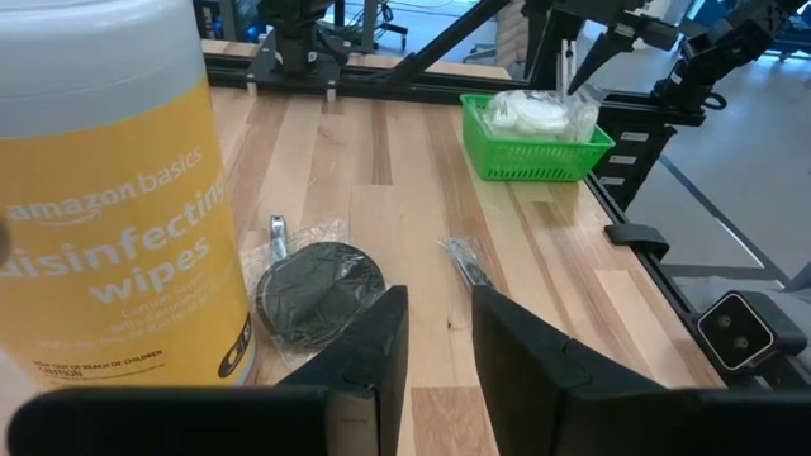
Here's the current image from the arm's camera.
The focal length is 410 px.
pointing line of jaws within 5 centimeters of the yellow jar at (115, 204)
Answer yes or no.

No

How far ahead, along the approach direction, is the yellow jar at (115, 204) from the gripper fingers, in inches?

About 1.2 inches

